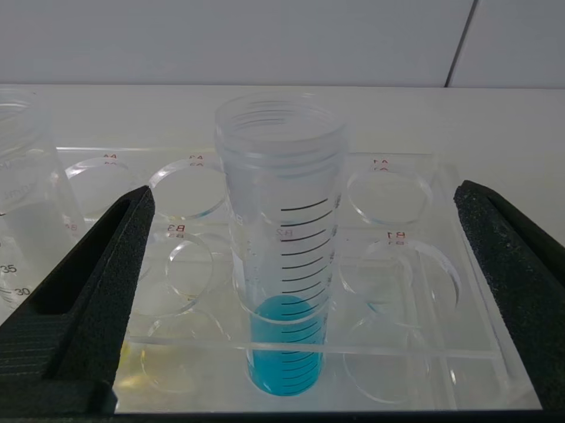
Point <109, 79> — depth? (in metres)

Point <109, 79> sits about 0.326 metres away.

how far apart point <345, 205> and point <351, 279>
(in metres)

0.053 metres or so.

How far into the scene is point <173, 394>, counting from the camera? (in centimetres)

About 16.3 centimetres.

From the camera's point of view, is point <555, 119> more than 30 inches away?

no

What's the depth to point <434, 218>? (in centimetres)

It's roughly 22.7 centimetres from the lens.

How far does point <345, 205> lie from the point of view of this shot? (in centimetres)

The depth is 23.5 centimetres.

